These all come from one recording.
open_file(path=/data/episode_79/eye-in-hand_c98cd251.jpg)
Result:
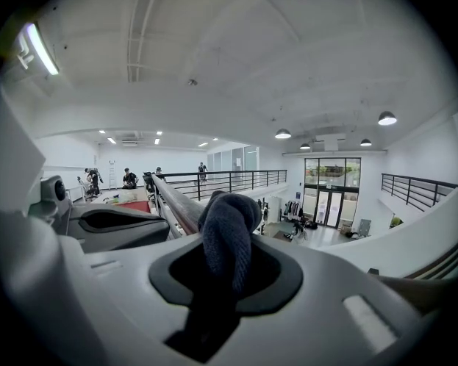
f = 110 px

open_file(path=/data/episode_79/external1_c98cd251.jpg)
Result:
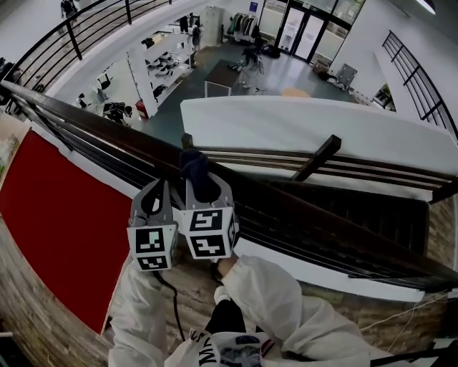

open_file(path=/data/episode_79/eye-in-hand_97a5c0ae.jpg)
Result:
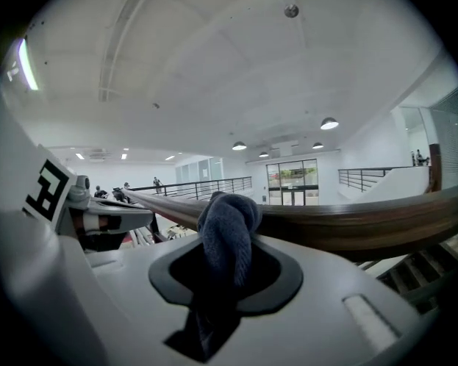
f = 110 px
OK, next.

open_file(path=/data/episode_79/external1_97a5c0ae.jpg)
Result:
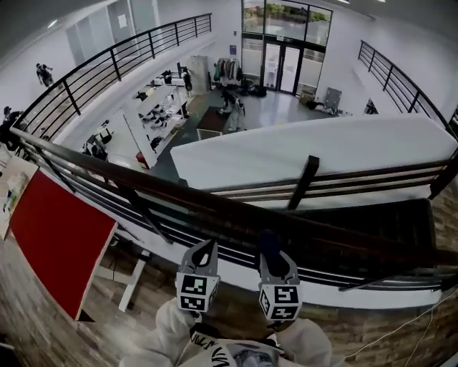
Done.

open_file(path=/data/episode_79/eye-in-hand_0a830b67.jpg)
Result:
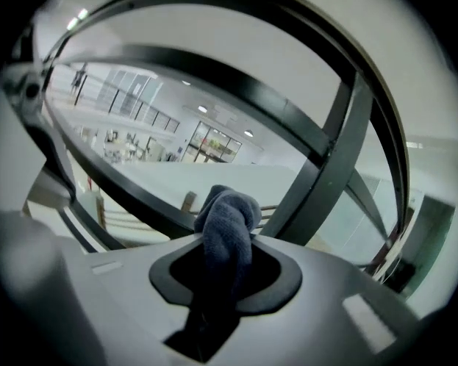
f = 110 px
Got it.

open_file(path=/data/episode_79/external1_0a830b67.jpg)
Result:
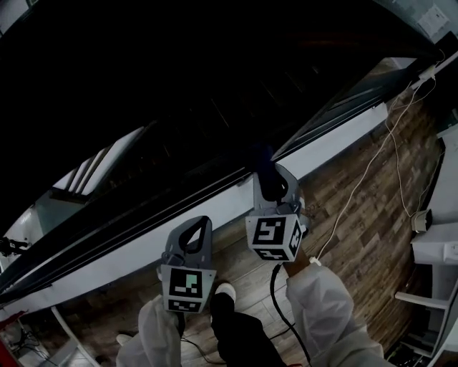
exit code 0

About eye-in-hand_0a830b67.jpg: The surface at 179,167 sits 1.60 metres from the camera.
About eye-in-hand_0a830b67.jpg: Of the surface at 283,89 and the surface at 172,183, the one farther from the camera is the surface at 283,89.
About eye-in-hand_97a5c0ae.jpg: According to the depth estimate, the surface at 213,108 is 3.38 metres from the camera.
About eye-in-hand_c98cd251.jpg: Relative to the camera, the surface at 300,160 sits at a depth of 6.50 metres.
